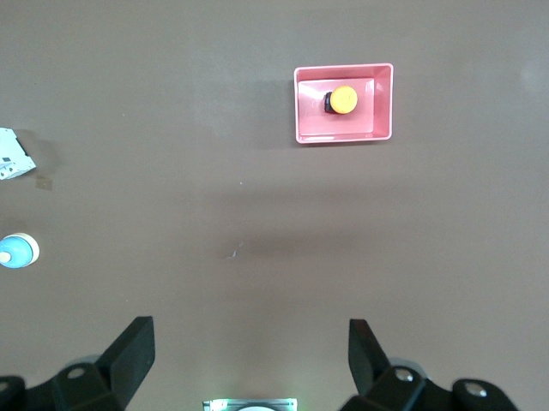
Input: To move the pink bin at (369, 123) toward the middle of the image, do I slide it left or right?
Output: Left.
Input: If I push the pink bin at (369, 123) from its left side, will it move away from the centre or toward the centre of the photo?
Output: Away from the centre.
